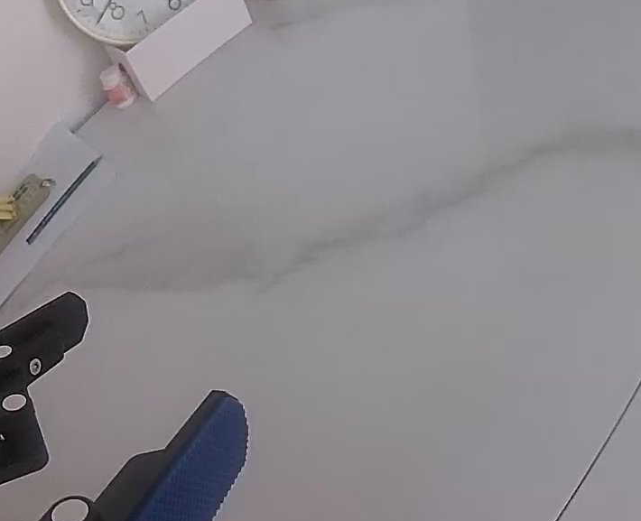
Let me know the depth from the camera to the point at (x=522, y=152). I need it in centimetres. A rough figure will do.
The point at (x=522, y=152) sits about 48cm away.
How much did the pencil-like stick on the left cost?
I can't tell its price from a photo.
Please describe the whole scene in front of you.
I see a mostly empty, pale marbled surface with grey veins and a dark seam at the lower right. Along the upper left are part of a round clock, a white box, a small pink and white container, and a white sheet or board with a dark, thin stick and a few other items on it. My black gripper, with a blue textured pad on one finger, reaches in from the lower left.
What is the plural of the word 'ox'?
Oxen
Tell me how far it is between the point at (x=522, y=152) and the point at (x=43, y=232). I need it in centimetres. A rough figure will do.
They're about 58cm apart.
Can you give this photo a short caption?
Gripper above a marbled surface
